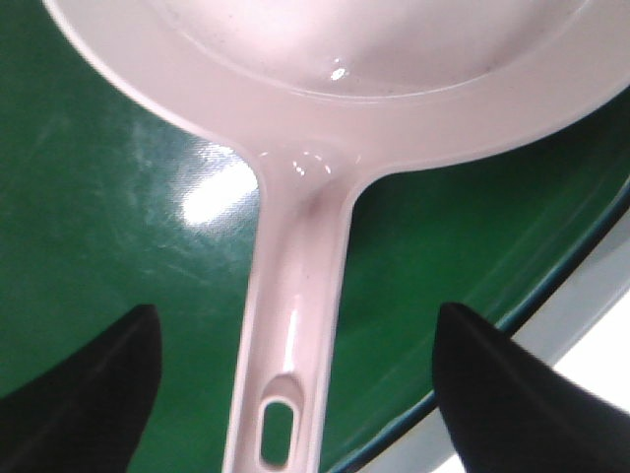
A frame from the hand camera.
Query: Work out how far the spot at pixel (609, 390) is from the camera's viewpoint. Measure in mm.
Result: 178 mm
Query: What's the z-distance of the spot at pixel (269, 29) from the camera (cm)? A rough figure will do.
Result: 19 cm
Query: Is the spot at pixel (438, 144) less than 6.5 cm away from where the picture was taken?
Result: No
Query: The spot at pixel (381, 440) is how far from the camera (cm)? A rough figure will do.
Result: 25 cm
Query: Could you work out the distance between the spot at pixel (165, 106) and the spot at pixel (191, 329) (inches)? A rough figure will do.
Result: 5 in
